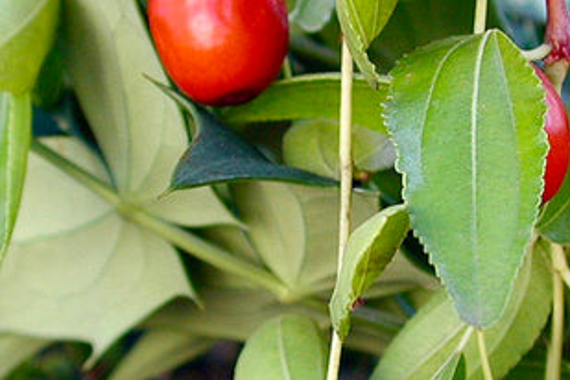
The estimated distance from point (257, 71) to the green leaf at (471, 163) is 1.9 in.
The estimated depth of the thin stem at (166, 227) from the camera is 11.7 in.
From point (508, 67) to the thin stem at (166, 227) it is 3.5 in.
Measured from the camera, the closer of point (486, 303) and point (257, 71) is point (486, 303).
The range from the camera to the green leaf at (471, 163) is 8.9 in.
